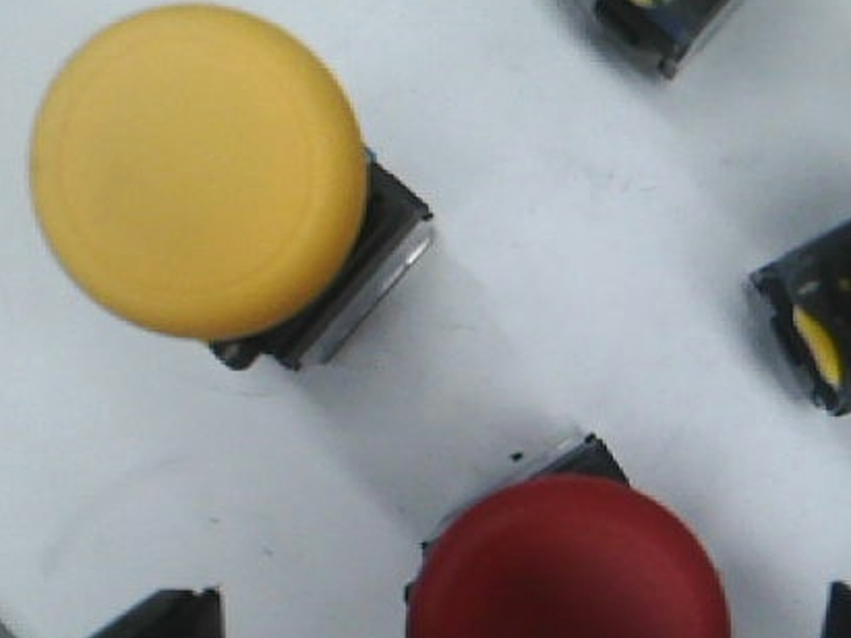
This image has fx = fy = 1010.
> Let me know the depth of the yellow button at (199, 160).
A. 0.115 meters
B. 0.063 meters
C. 0.019 meters
D. 0.035 meters
A
> I'm about to grab the yellow button at (199, 160). How wide is it?
A. 0.038 meters
B. 0.075 meters
A
